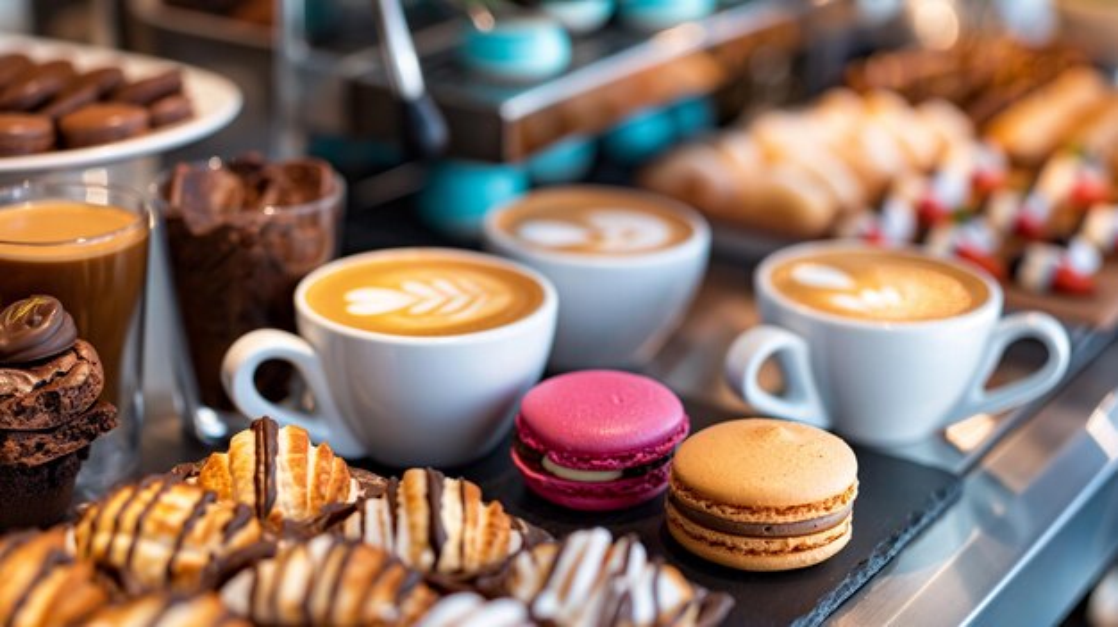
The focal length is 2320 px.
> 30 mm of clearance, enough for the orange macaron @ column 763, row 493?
Nope.
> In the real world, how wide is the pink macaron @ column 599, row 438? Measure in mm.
I'd estimate 54 mm.
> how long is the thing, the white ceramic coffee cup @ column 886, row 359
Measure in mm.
Around 113 mm, longest side.
